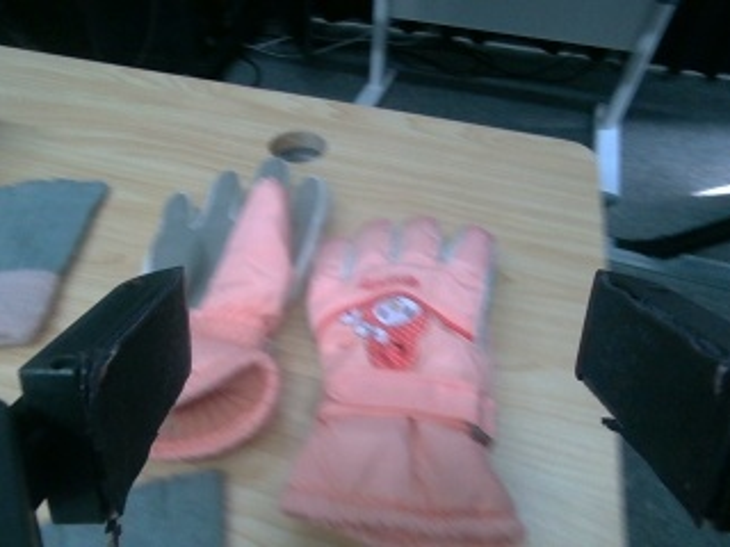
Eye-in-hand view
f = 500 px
The surface at (x=512, y=320) and the surface at (x=678, y=247) are one hundred five centimetres apart.
The surface at (x=185, y=222) appears at a camera distance of thirty-two centimetres.
Measured in 3D, the distance from the surface at (x=587, y=368) to the surface at (x=368, y=263) is twenty centimetres.
The surface at (x=589, y=395) has a depth from the camera of twenty-eight centimetres.
Seen from the camera, the surface at (x=311, y=69) lies at a depth of one hundred eighty-one centimetres.
The distance from the camera to the surface at (x=678, y=247) exceeds that to the surface at (x=512, y=320) by eighty-five centimetres.
Taking depth into account, the surface at (x=185, y=222) and the surface at (x=589, y=395) are twenty-six centimetres apart.
The z-distance from the camera to the surface at (x=368, y=263) is twenty-nine centimetres.
